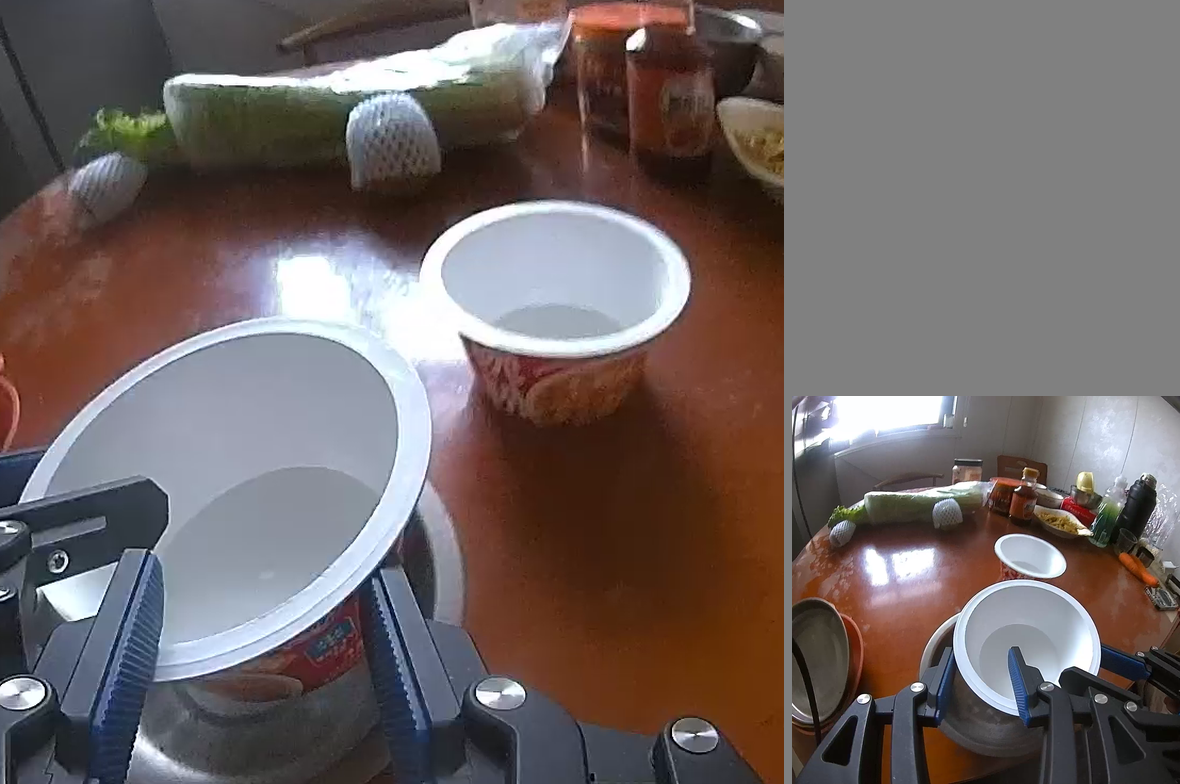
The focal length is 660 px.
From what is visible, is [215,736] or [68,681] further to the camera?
[215,736]

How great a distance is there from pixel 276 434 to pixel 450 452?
3.82 inches

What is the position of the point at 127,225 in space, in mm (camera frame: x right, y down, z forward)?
(-208, -136, 487)

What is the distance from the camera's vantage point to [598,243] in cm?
27.4

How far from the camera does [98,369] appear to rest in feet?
1.12

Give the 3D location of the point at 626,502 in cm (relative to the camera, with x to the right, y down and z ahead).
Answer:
(8.9, 4.0, 23.3)

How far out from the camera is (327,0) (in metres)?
1.26

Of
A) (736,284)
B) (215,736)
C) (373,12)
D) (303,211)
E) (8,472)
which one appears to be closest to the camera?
(8,472)

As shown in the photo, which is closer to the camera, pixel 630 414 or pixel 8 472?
pixel 8 472

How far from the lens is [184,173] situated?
0.54 m

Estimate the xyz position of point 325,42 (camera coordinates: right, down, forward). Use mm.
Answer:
(-114, -740, 1257)

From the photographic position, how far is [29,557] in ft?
0.36

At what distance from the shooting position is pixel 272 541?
0.18 metres

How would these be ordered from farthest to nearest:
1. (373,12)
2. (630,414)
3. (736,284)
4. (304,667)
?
(373,12)
(736,284)
(630,414)
(304,667)

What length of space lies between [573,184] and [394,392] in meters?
0.33

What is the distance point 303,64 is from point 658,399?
1.35 meters

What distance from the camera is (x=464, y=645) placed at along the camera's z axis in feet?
0.31

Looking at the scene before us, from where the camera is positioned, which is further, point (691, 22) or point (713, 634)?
point (691, 22)

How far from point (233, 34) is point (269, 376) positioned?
1.42 m

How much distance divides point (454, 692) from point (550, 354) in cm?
15.5

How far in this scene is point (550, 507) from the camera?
0.24m

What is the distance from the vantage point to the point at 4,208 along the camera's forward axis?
92.1 cm

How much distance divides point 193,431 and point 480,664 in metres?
0.12
